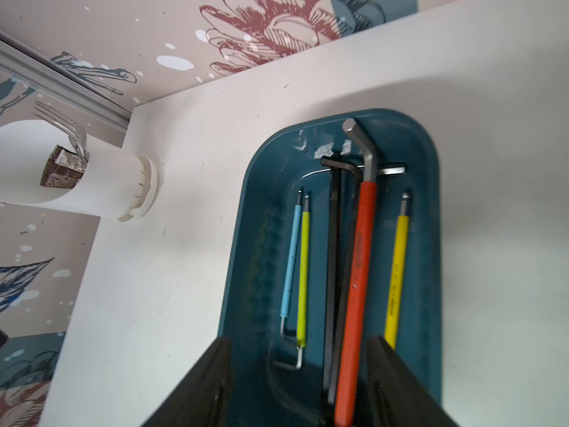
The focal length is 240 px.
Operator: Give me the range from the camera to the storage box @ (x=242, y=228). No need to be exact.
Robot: 22 cm
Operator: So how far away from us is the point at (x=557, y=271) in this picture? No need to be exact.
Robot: 15 cm
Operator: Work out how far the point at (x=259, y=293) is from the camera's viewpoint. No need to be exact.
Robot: 24 cm
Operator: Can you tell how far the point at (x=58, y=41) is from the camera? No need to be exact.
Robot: 42 cm
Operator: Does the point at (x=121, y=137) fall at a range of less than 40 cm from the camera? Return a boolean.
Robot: false
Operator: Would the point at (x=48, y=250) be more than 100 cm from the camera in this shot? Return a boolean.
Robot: false
